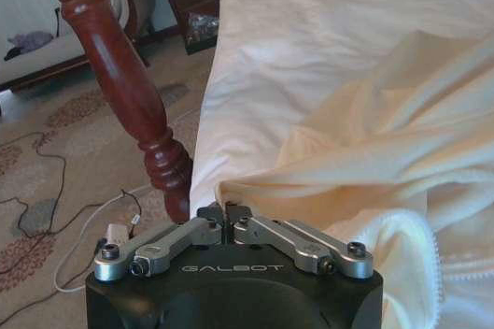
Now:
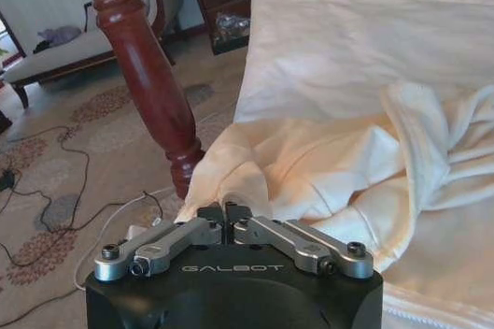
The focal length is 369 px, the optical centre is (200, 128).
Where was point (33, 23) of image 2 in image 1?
[2, 30]
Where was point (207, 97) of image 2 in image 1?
[182, 95]
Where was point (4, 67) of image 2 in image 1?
out of view
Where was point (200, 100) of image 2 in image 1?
[175, 98]
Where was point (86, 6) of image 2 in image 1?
[57, 10]
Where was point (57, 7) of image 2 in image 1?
[27, 13]
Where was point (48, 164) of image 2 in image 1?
[23, 171]
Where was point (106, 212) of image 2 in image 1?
[85, 214]
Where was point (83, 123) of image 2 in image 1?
[59, 128]
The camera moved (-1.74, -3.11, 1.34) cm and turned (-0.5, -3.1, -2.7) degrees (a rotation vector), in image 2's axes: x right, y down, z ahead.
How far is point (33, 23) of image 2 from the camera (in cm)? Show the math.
Match in image 1: (2, 30)
Lens distortion: small
With the camera's turn undone = (2, 30) rotated by (0.5, 3.1, 2.7) degrees = (31, 21)
Parallax in x = 31 - 33 = -2 px, too small to triangulate
Estimated depth ~ 386.1 cm
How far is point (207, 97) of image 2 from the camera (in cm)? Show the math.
Match in image 1: (182, 95)
Lens distortion: small
With the camera's turn undone = (182, 95) rotated by (0.5, 3.1, 2.7) degrees = (204, 91)
Parallax in y = 91 - 97 = -6 px, too small to triangulate
Estimated depth ~ 226.5 cm
